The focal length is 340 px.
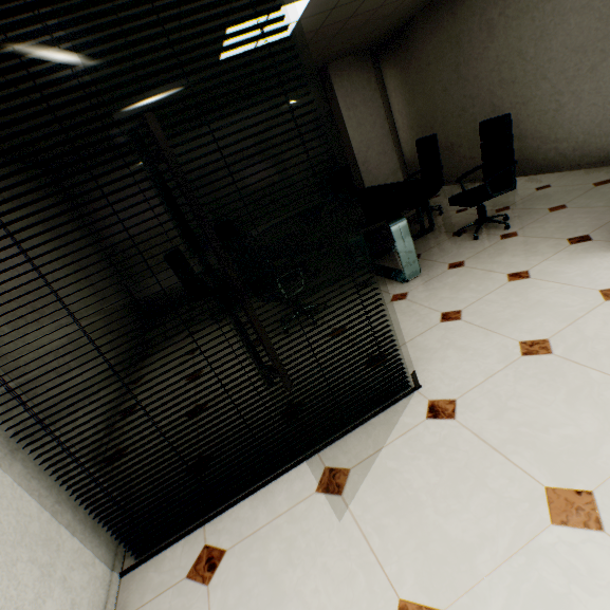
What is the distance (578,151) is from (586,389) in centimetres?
462

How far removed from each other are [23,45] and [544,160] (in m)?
6.30

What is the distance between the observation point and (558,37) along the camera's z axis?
14.2 feet

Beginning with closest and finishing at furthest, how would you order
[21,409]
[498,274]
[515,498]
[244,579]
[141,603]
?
1. [515,498]
2. [244,579]
3. [141,603]
4. [21,409]
5. [498,274]

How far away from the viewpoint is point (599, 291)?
2325 millimetres

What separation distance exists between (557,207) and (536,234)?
2.48 feet

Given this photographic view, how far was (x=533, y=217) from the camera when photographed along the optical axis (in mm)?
3937

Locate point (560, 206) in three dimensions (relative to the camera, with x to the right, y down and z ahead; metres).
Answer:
(2.98, -1.13, 3.89)

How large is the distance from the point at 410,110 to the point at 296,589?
822 centimetres

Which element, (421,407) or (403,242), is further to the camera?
(403,242)

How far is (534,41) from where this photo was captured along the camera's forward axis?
15.1ft

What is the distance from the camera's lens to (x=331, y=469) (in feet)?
6.20

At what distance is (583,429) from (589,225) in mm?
2608

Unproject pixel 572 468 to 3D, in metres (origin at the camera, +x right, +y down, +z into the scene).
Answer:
(1.14, 0.70, 1.39)

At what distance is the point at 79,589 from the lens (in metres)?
1.55

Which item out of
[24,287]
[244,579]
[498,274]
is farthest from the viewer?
[24,287]

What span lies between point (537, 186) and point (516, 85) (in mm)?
1593

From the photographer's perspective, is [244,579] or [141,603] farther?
[141,603]

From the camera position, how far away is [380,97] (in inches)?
285

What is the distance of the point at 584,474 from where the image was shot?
1358mm

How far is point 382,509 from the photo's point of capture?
1.57 m

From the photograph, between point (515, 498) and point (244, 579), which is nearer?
point (515, 498)

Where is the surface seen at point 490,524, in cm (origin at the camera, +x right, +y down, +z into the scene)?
(76, 90, 133)
